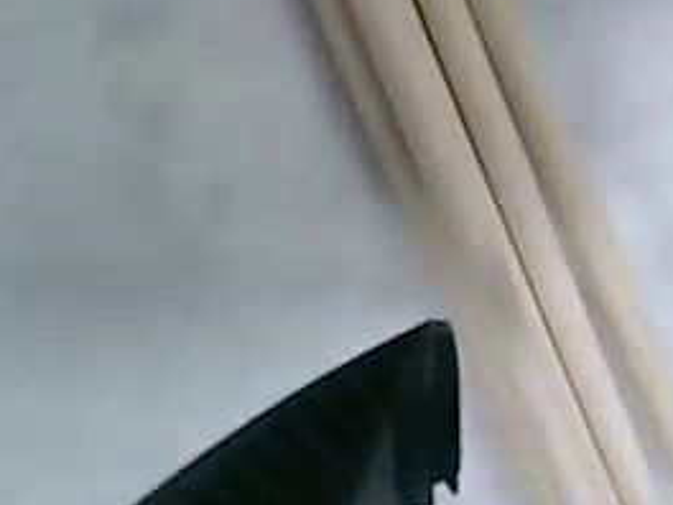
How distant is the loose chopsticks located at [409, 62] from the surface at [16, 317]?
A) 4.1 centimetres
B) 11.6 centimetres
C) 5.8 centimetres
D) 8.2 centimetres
C) 5.8 centimetres
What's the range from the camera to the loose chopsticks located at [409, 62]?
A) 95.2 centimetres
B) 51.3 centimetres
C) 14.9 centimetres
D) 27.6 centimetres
C) 14.9 centimetres
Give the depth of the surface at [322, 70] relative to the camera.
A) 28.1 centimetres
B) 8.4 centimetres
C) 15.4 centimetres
C) 15.4 centimetres
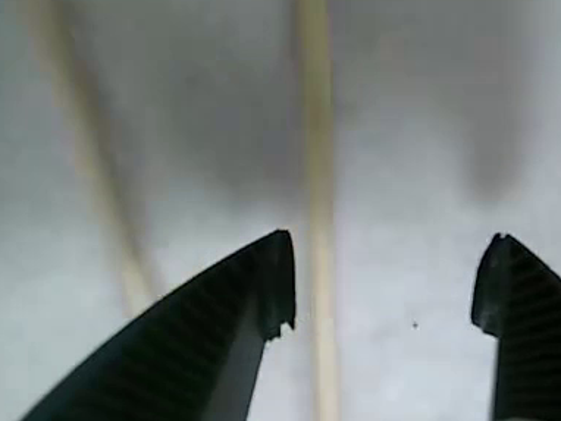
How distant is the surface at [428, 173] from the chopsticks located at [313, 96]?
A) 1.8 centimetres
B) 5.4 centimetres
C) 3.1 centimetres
C) 3.1 centimetres
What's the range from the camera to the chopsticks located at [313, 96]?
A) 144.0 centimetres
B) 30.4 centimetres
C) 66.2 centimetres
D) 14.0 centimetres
D) 14.0 centimetres
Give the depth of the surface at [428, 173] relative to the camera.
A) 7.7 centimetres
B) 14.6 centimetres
B) 14.6 centimetres
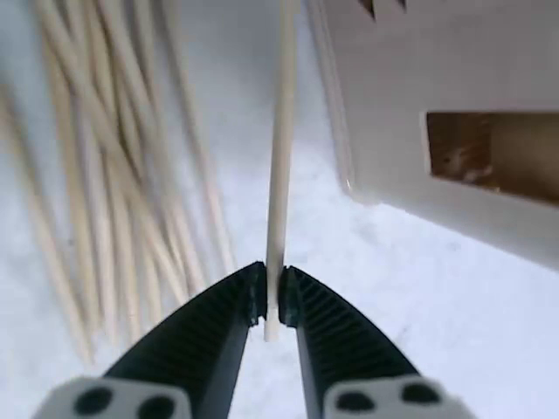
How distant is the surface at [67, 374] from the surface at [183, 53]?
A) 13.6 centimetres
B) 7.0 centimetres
A) 13.6 centimetres
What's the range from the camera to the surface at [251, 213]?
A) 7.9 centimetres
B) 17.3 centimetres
B) 17.3 centimetres
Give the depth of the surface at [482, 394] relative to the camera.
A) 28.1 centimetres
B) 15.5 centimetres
A) 28.1 centimetres
